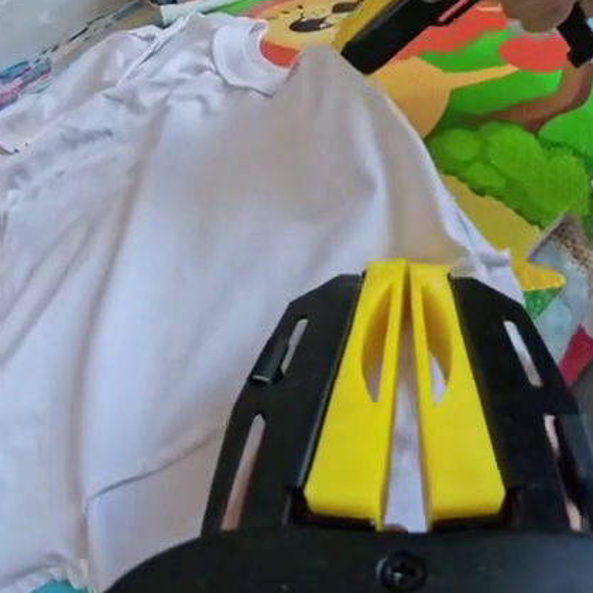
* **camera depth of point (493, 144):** 25.1 centimetres
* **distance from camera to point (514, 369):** 7.5 centimetres
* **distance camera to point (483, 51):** 32.3 centimetres
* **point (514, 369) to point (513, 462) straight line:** 2.2 centimetres
